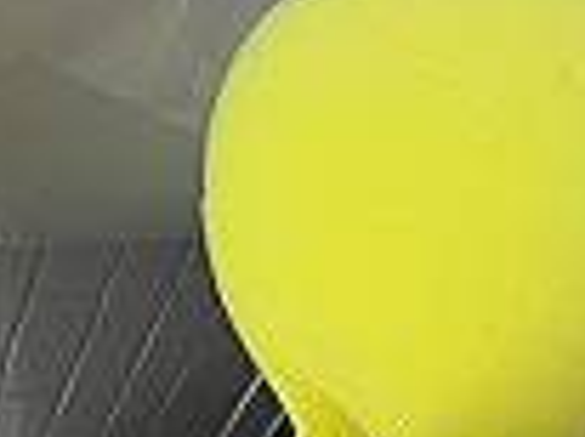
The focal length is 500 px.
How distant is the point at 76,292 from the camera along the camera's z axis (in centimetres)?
58.9

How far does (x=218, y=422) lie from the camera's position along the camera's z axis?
3.005 feet

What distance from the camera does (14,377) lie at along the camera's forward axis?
618 mm

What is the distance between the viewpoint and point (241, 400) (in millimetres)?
911

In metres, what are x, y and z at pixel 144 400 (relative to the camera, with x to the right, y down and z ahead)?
(-0.223, 0.278, 0.768)

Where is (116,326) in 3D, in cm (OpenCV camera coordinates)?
(-22.4, 13.9, 65.2)

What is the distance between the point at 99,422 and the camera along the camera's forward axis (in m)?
0.747

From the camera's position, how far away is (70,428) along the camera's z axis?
28.46 inches

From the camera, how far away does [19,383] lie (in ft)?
2.055

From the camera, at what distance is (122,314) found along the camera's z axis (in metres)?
0.644

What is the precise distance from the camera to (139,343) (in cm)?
69.0

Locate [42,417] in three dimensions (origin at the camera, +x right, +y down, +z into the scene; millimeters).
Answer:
(-332, 266, 681)
